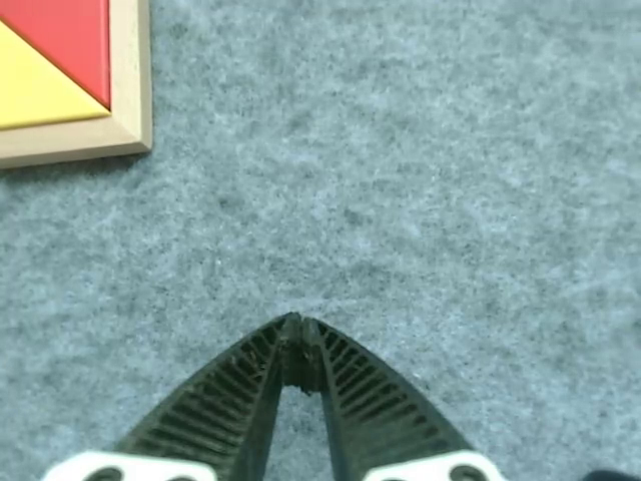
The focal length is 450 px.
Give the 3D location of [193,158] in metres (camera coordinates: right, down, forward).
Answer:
(-0.045, -0.027, 0.146)

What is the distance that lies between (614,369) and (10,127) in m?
0.196

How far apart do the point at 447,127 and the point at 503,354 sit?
71mm

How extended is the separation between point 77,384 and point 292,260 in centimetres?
7.5

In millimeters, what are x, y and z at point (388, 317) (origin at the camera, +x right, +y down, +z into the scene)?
(17, 23, 136)

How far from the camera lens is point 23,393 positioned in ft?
0.449

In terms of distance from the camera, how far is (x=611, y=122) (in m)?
0.141

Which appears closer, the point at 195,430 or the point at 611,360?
the point at 195,430

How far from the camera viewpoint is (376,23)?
0.150 meters

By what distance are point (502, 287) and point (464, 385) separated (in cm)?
3.1

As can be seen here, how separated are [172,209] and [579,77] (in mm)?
136

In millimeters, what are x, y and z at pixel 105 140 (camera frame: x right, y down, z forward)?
(-70, -31, 139)

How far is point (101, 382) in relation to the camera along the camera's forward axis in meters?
0.136

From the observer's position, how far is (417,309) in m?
0.136

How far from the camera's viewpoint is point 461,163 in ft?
0.465

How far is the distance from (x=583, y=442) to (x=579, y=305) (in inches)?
1.52

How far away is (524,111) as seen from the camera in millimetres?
143

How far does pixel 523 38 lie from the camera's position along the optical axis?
0.147m

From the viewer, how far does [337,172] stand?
5.63 inches

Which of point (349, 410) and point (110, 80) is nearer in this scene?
point (349, 410)
